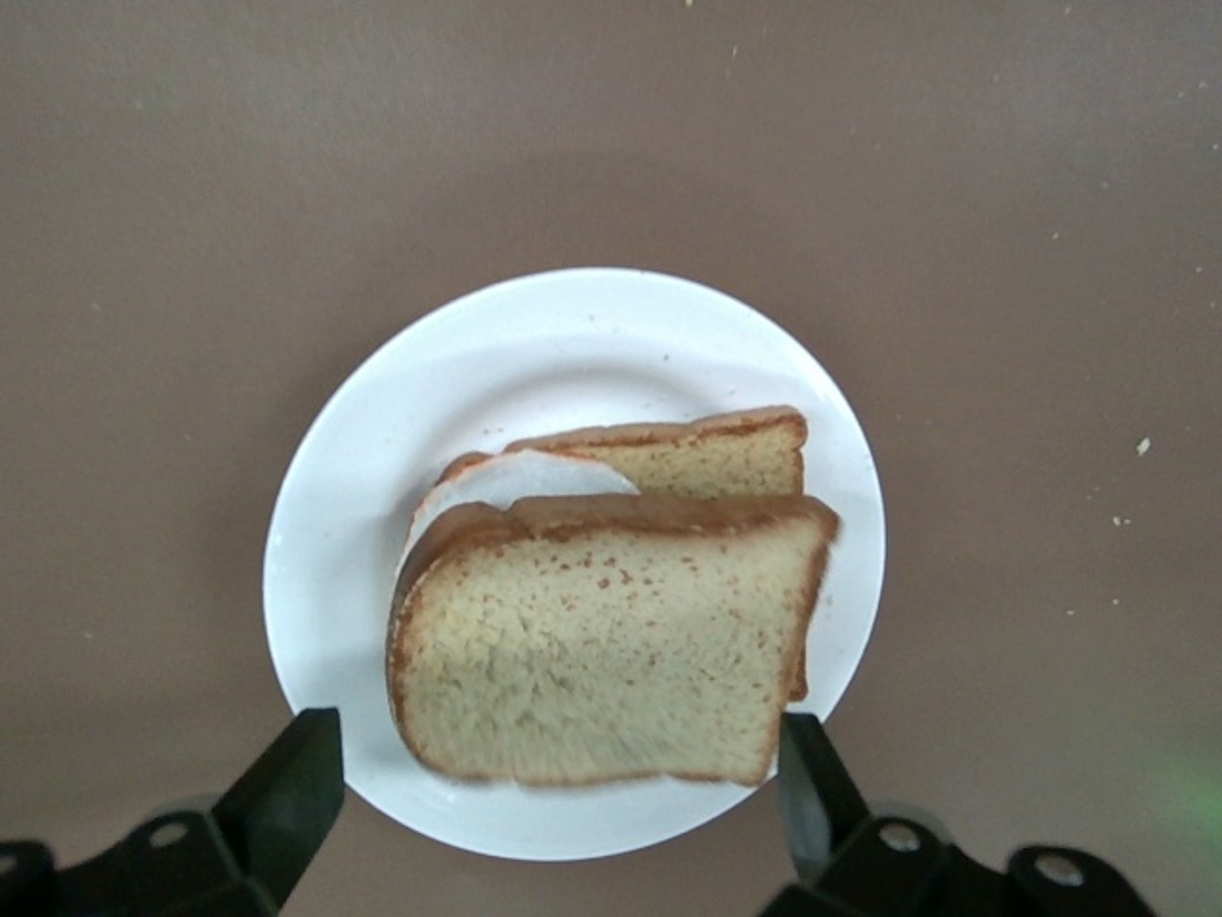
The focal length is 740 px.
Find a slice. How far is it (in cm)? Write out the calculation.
Location: (583, 639)
Edge pixels: (388, 639), (802, 639)
Apparent span = 802 − 388 = 414 px
Real span ≈ 12.4 cm
Depth = focal length × real span ÷ apparent span = 740 × 12.4 ÷ 414 = 22.2 cm
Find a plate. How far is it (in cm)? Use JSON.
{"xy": [554, 352], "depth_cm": 25.0}
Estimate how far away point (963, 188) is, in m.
0.30
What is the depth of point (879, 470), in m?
0.32
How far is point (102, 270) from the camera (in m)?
0.24
